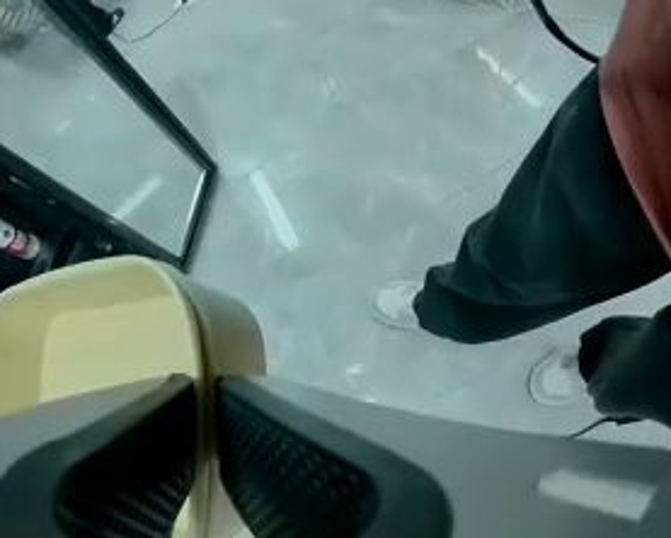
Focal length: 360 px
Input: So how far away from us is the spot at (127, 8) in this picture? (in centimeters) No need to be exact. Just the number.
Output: 160
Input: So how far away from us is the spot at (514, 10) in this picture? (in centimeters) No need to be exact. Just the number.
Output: 111
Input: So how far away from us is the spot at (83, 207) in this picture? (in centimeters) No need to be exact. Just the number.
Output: 62
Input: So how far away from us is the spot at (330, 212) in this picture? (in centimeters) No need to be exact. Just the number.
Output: 103
